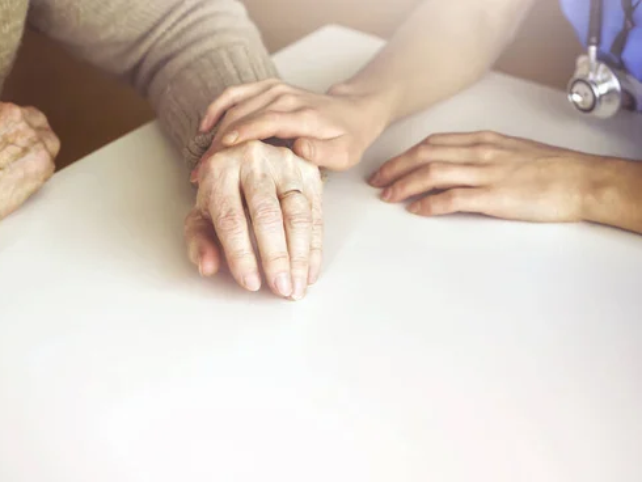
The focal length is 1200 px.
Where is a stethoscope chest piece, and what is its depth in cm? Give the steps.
Pixel: (596, 88)
Edges: (577, 60), (615, 114)
Size in pixels = √((615 - 577)² + (114 - 60)²) = 66 px
Physical size ≈ 5.2 cm
Depth = focal length × physical size / size in pixels = 1200 × 5.2 / 66 = 94.5 cm
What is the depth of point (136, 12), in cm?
102.6
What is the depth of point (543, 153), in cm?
90.7
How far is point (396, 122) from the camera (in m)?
1.002
